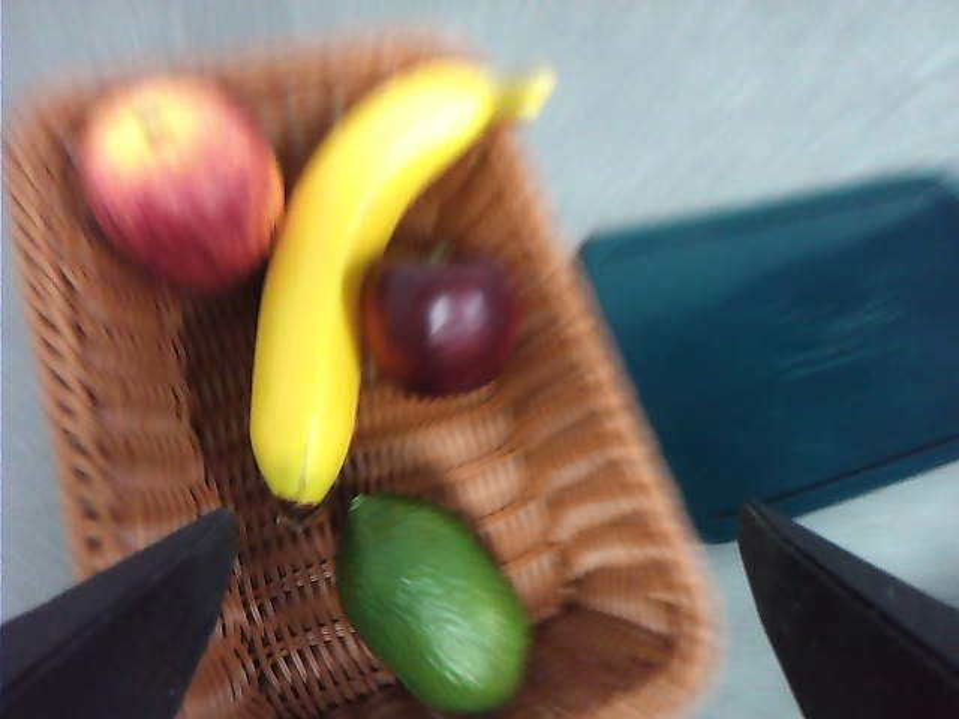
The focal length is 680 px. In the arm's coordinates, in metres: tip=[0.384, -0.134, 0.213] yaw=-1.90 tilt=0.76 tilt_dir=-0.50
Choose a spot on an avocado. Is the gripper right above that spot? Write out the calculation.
Avocado: pixel (430, 601)
Where the gripper would land: (436, 580)
Offset right in the picture ≈ -0.002 m
Offset up in the picture ≈ -0.006 m
Picture right, in the arm's axes = (cos(yaw), sin(yaw)) = (cos(-1.90), sin(-1.90)) = (-0.323, -0.946)
Picture up, in the arm's axes = (-sin(yaw), cos(yaw)) = (0.946, -0.323)
Move = offset right * picture right + offset up * picture up = -0.002 * (-0.323, -0.946) + (-0.006) * (0.946, -0.323) = (-0.005, 0.004) m
Goal = tip + move = (0.384, -0.134) + (-0.005, 0.004) = (0.379, -0.130) m
Length of the move = sqrt((-0.005)^2 + 0.004^2) = 0.006 m
Lined up (within 0.02 m)? 0.006 < 0.02, so yes
